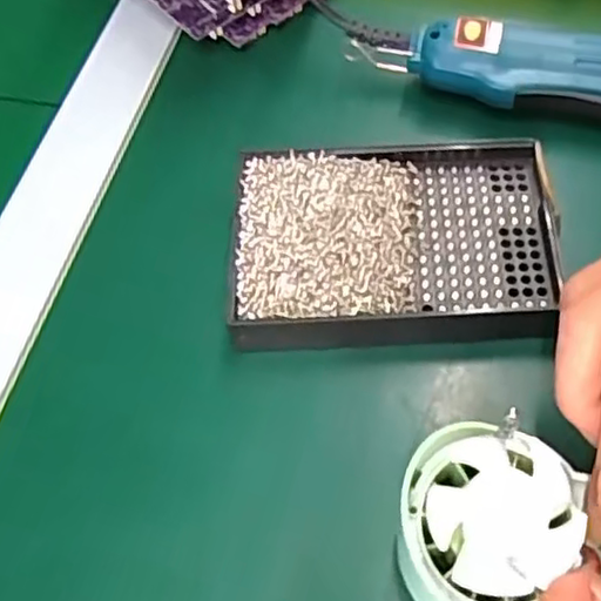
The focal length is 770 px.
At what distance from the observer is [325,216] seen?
0.329 meters

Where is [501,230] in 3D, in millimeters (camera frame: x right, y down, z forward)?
(88, -31, 327)

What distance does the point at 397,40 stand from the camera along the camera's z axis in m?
0.378

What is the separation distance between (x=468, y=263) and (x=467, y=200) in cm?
3.4

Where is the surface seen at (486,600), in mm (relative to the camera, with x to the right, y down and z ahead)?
(58, 93, 240)

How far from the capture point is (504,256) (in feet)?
1.054

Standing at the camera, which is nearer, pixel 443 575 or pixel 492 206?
pixel 443 575

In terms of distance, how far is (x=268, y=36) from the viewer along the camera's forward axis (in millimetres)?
416

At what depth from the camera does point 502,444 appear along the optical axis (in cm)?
26.3

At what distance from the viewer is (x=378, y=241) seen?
326 millimetres

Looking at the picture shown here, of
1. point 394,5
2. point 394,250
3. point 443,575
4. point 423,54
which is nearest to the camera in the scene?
point 443,575

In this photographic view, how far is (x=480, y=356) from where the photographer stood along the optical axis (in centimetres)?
32.0

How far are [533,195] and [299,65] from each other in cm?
15.5

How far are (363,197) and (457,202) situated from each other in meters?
0.043

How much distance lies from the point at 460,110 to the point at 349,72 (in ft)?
0.220

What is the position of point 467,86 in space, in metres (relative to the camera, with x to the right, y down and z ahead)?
(0.082, -0.105, 0.364)

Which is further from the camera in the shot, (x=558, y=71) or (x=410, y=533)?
(x=558, y=71)

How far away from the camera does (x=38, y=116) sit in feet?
3.547

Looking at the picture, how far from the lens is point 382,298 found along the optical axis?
31.3 centimetres

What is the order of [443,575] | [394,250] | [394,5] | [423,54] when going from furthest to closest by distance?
1. [394,5]
2. [423,54]
3. [394,250]
4. [443,575]

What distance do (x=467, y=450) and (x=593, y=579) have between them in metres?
0.056

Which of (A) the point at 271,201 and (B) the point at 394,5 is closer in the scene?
(A) the point at 271,201

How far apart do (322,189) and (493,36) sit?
0.118m
